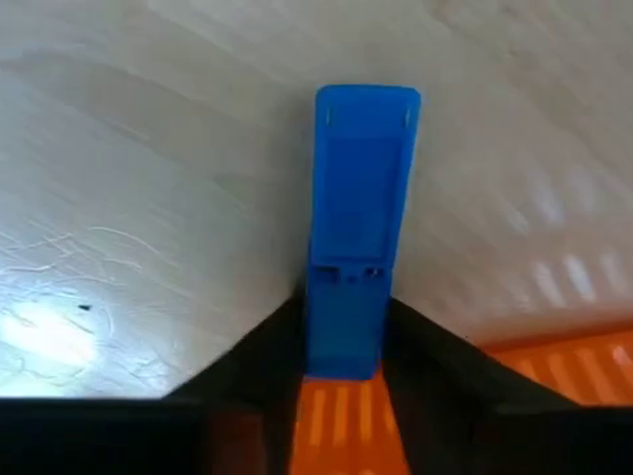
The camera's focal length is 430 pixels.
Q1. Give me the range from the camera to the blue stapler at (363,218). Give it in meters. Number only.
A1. 0.081

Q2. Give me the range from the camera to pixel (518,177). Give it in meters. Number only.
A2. 0.082

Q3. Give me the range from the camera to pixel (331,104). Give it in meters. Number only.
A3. 0.069

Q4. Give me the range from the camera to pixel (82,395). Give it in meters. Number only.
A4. 0.143

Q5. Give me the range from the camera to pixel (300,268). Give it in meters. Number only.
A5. 0.100

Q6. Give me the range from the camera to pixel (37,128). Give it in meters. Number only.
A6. 0.077

